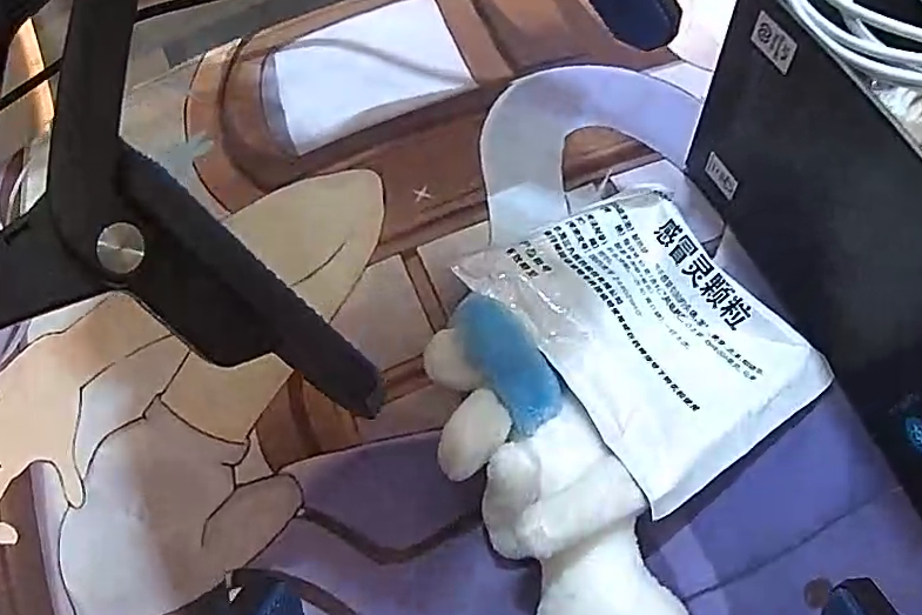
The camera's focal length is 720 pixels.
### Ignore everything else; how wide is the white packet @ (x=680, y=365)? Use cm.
7.2 cm

